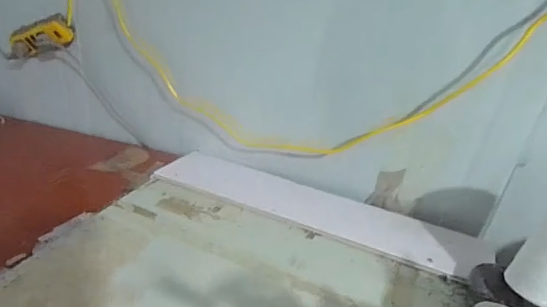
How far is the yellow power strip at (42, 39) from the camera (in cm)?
106.4
